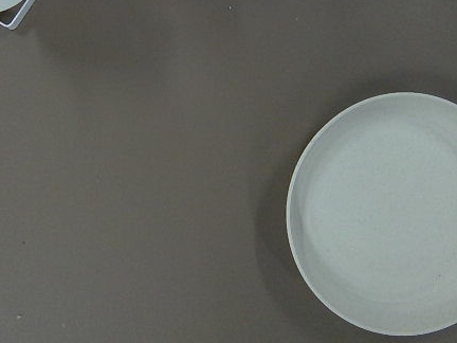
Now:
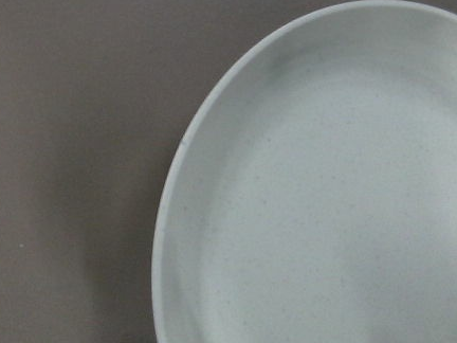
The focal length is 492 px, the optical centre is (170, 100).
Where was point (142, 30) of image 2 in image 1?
[291, 95]
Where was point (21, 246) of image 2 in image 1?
[226, 173]
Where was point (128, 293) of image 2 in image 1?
[263, 202]
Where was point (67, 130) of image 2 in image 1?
[251, 132]
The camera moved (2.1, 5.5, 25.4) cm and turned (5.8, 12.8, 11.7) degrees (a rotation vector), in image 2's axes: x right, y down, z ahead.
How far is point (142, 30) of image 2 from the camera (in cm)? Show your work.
Same point in image 1: (291, 95)
Lens distortion: small
Without the rotation = (291, 95) rotated by (-5.8, -12.8, -11.7) degrees = (181, 131)
Shift in y = 131 − 30 = 101 px
Pixels from centre = 131 − 100 = 31 px
Depth = (focal length × move down − pixels from centre × move ahead) / shift = (492 × 5.5 − 31 × 25.4) / 101 = (2706 − 787.4) / 101 = 1918.6 / 101 = 19.0 cm
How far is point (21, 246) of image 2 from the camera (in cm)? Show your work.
Same point in image 1: (226, 173)
Lens distortion: small
Without the rotation = (226, 173) rotated by (-5.8, -12.8, -11.7) degrees = (135, 222)
Shift in x = 135 − 21 = 114 px
Pixels from centre = 135 − 170 = -35 px
Depth = (focal length × move right − pixels from centre × move ahead) / shift = (492 × 2.1 − (-35) × 25.4) / 114 = (1033.2 − (-889)) / 114 = 1922.2 / 114 = 16.9 cm
